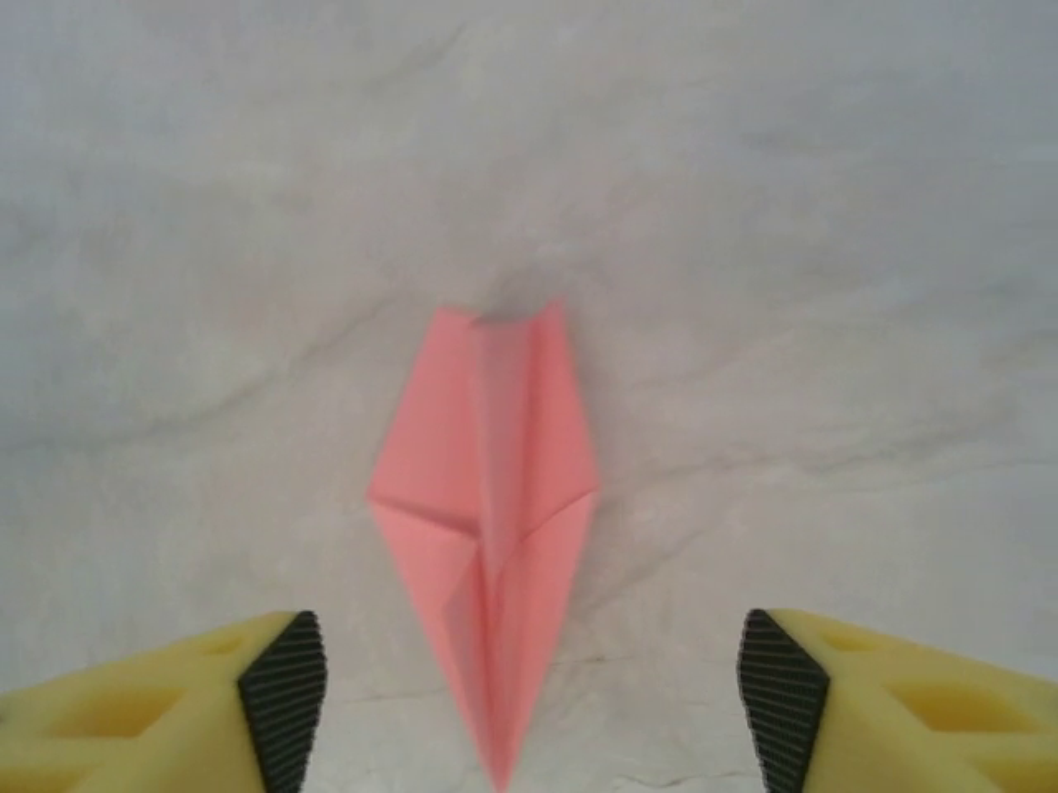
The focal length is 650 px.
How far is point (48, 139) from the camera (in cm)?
35.3
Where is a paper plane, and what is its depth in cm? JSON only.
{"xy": [488, 512], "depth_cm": 28.6}
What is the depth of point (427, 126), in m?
0.33
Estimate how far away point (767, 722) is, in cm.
9.1
